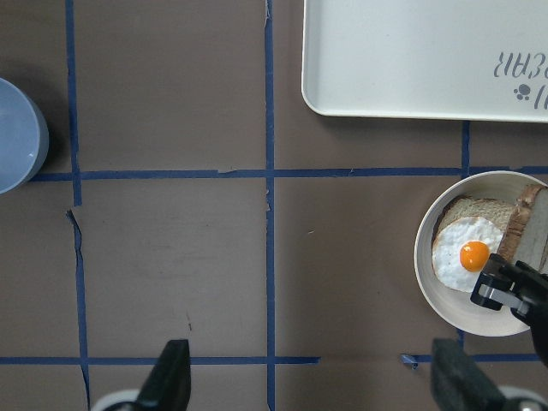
How far from the surface at (312, 213) is the surface at (479, 318)?
24.7 cm
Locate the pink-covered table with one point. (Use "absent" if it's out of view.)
absent
How far is the surface at (181, 284) from me, looking through this camera?
50.8 cm
Give the pixel coordinates of a fried egg. (Use "absent" if it's out of view.)
(467, 248)
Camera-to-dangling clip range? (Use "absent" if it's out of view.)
absent
